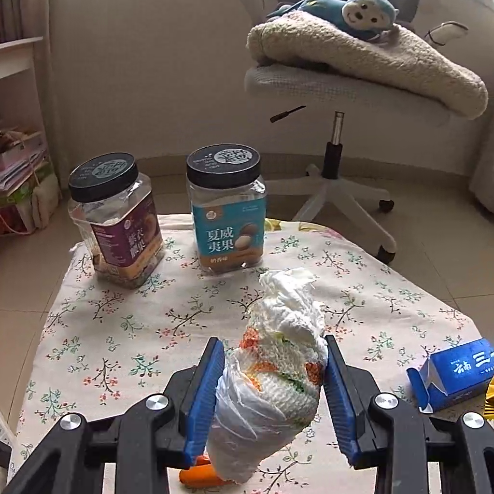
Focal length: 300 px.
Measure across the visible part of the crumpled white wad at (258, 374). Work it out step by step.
Physical size ≈ 3.7 cm
Edge pixels: (224, 367), (320, 387)
Size in pixels = √((320 − 224)² + (387 − 367)²) = 98 px
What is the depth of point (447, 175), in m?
1.31
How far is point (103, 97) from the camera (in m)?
0.92
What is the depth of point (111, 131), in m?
1.03
